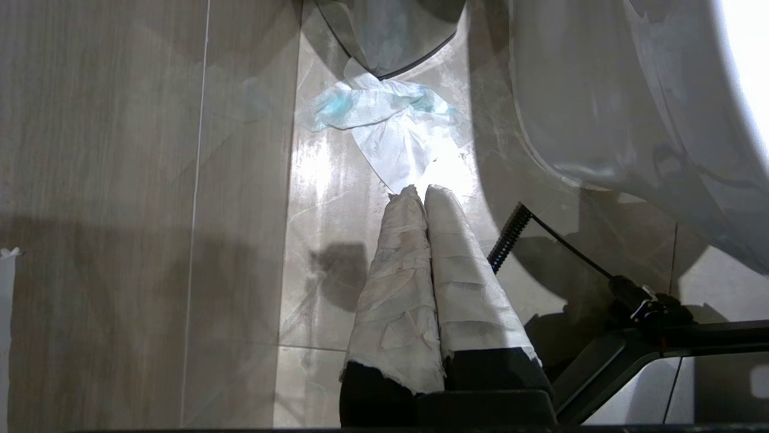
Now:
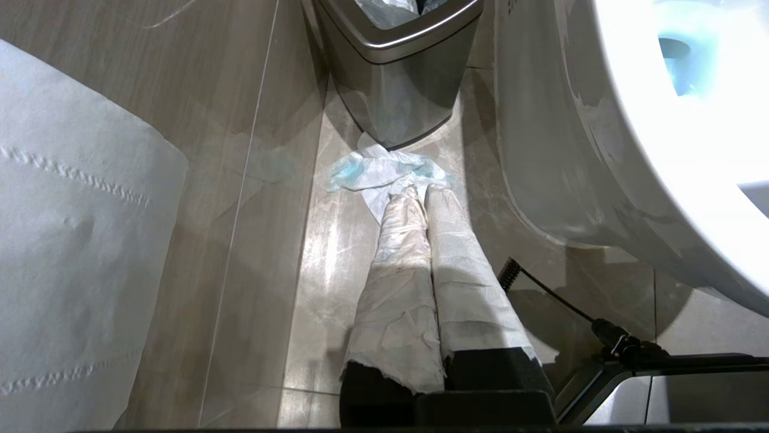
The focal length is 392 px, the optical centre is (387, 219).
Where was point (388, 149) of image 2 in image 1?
[380, 78]
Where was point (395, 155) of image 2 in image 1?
[389, 86]
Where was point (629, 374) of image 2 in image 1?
[656, 353]
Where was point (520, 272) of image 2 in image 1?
[531, 219]
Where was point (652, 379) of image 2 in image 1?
[681, 360]
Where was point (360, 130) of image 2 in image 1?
[346, 54]
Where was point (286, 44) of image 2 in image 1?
out of view
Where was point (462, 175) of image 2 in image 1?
[468, 107]
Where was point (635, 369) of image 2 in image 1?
[661, 346]
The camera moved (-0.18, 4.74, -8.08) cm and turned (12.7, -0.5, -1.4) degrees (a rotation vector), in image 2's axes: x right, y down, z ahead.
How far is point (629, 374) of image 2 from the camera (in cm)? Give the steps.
In image 1: (656, 353)
Lens distortion: small
Without the rotation = (656, 353) rotated by (-12.7, 0.5, 1.4) degrees = (687, 469)
Disparity in y = 469 - 374 = 95 px
Pixels from centre = 469 - 219 = 250 px
Depth = (focal length * move down - pixels from centre * move ahead) / disparity = (392 * 4.74 - 250 * (-8.08)) / 95 = (1858.08 - (-2020)) / 95 = 3878.08 / 95 = 40.8 cm
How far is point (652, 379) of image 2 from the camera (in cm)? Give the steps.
In image 1: (681, 360)
Lens distortion: small
Without the rotation = (681, 360) rotated by (-12.7, 0.5, 1.4) degrees = (717, 479)
Disparity in y = 479 - 379 = 100 px
Pixels from centre = 479 - 219 = 260 px
Depth = (focal length * move down - pixels from centre * move ahead) / disparity = (392 * 4.74 - 260 * (-8.08)) / 100 = (1858.08 - (-2100.8)) / 100 = 3958.88 / 100 = 39.6 cm
